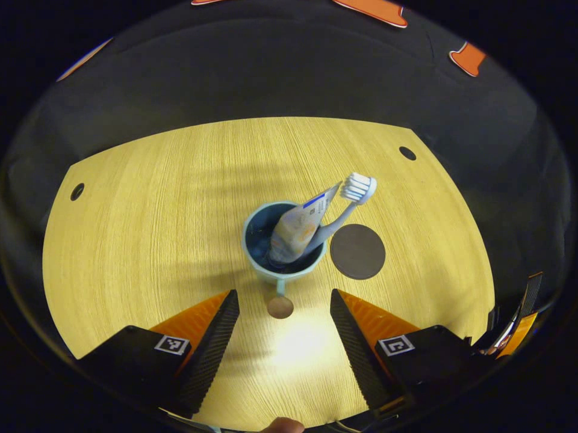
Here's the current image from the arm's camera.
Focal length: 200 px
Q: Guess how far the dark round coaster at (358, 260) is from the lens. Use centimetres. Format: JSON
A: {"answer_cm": 28.0}
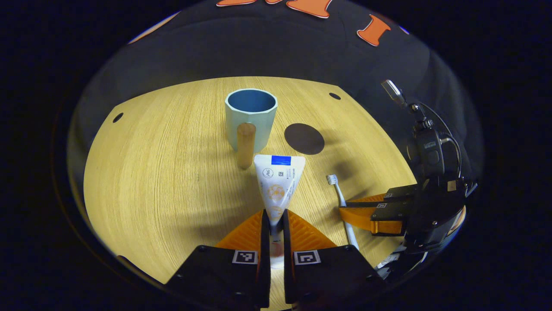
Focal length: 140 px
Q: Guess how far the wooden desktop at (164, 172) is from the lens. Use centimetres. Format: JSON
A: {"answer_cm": 19.9}
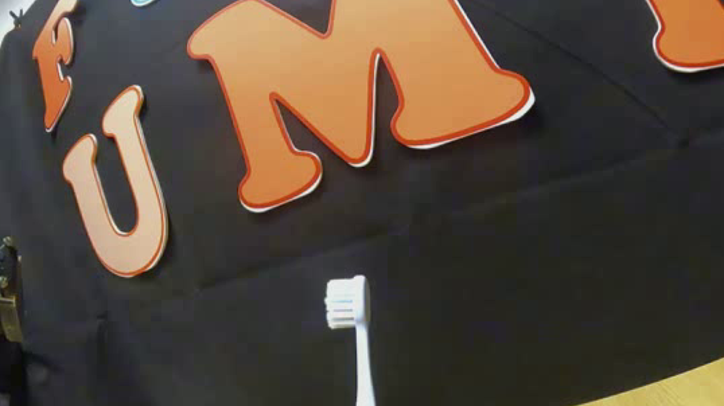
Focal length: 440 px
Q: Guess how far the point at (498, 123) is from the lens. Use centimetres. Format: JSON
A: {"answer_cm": 41.0}
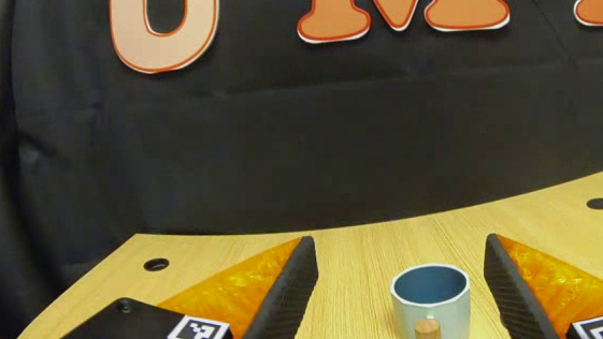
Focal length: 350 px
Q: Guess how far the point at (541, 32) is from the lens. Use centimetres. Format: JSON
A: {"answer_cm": 51.2}
